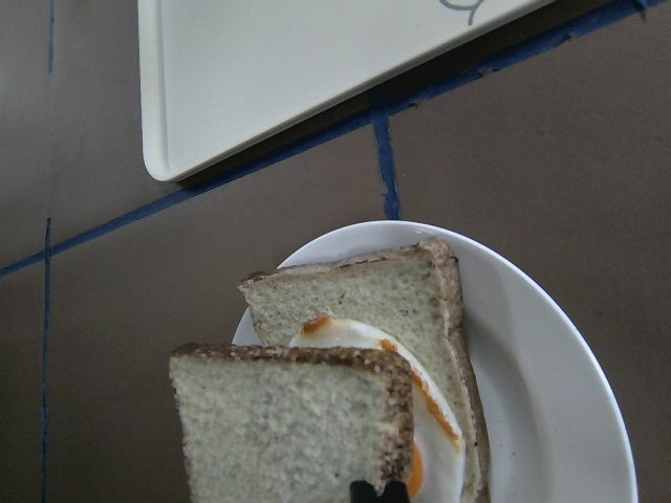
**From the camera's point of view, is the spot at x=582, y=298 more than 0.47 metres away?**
No

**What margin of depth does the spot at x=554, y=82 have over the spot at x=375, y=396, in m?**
0.080 metres

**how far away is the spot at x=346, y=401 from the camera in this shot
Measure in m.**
0.140 metres

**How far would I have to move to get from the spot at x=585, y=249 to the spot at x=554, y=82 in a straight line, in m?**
0.078 metres

